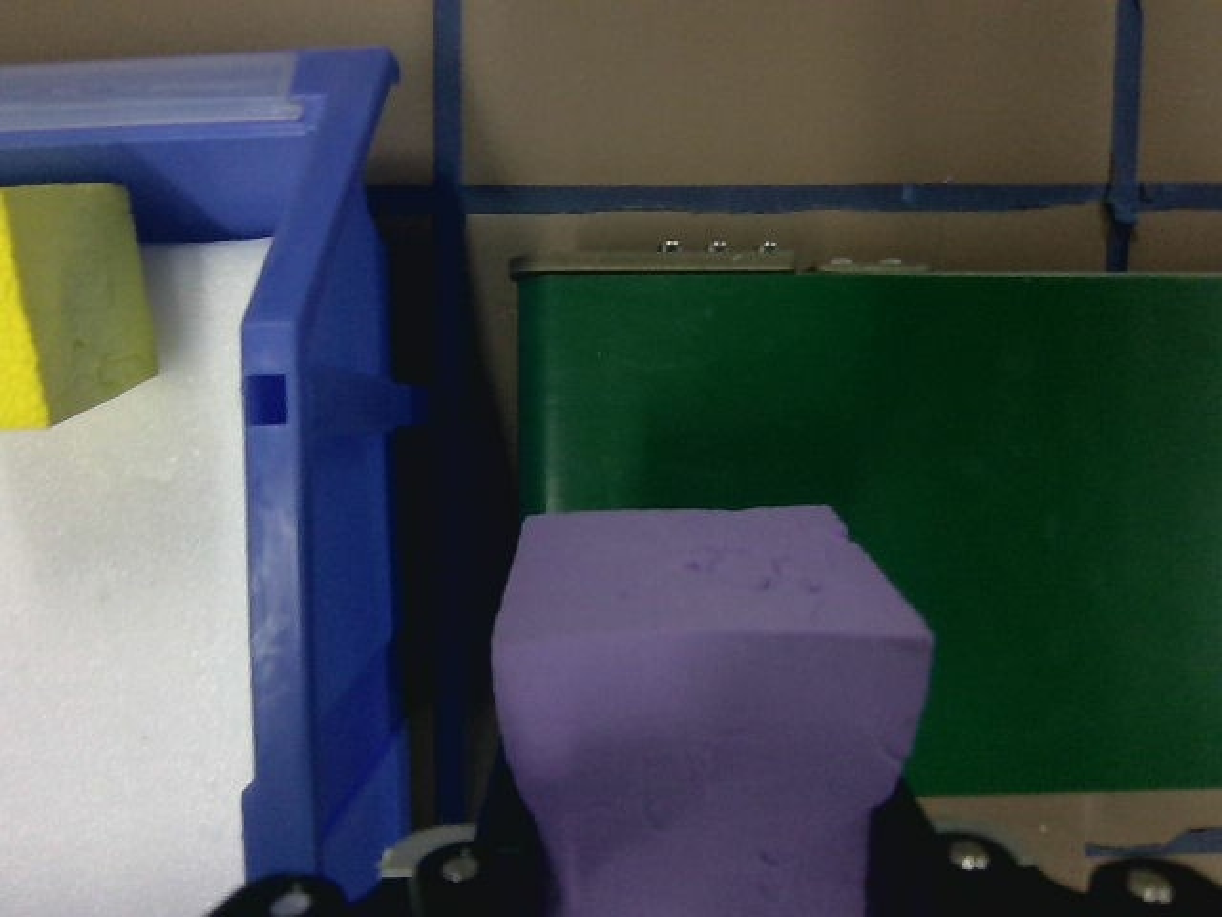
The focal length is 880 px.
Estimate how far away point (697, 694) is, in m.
0.122
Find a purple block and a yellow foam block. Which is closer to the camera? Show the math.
Purple block: at (711, 673), depth: about 12.2 cm
Yellow foam block: at (79, 344), depth: about 23.9 cm
Compare the depths: 12.2 < 23.9
Closer to the camera: purple block
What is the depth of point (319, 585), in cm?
19.4
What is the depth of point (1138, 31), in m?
0.313
